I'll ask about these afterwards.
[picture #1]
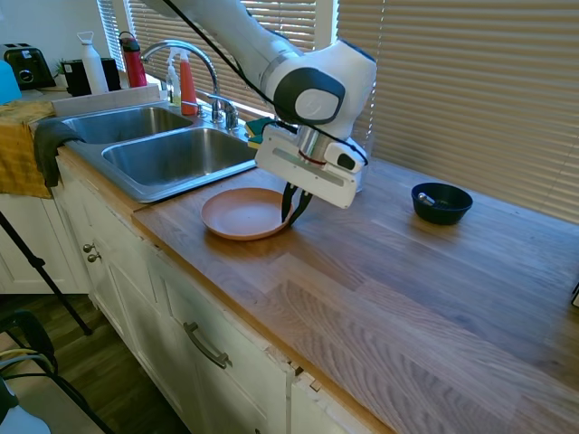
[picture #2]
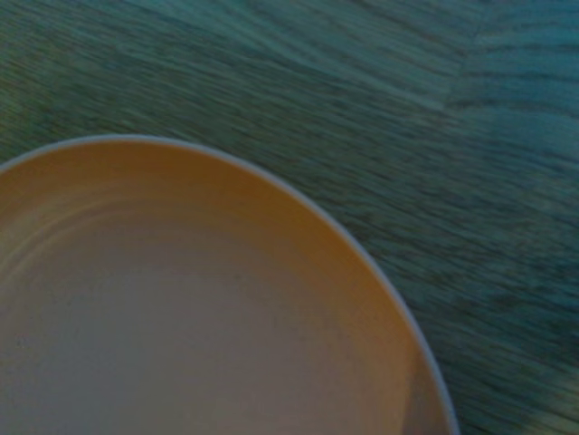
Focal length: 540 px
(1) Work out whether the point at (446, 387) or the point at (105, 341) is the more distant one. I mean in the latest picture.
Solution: That's the point at (105, 341).
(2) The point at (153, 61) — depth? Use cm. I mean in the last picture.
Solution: I'd say 17.5 cm.
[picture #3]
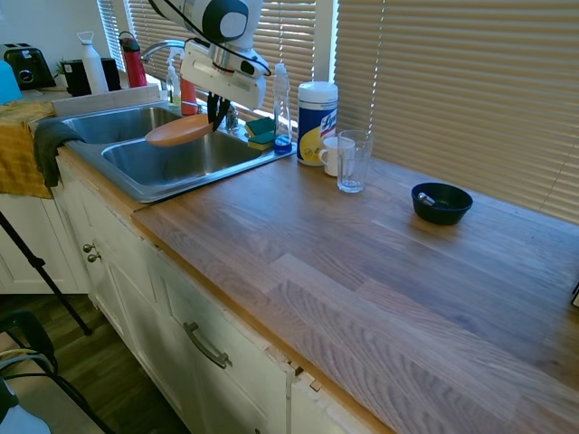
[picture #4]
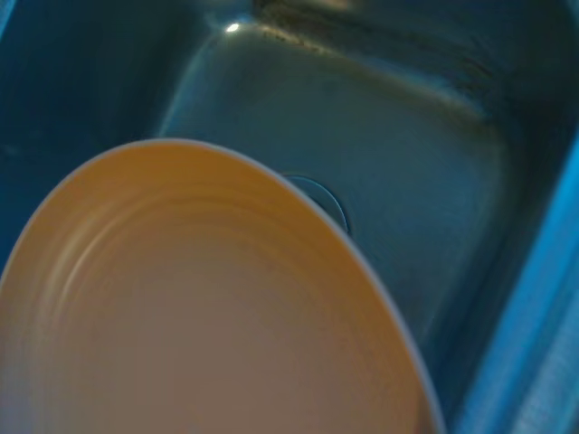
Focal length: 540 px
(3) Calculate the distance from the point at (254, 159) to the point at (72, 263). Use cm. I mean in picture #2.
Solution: Just about 6.8 cm.
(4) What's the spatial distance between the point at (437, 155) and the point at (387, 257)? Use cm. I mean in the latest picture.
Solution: I'd say 8.9 cm.
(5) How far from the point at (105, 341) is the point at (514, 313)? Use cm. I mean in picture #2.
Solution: Around 12.2 cm.
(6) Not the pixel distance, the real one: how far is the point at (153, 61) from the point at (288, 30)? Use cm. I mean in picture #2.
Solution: About 4.6 cm.
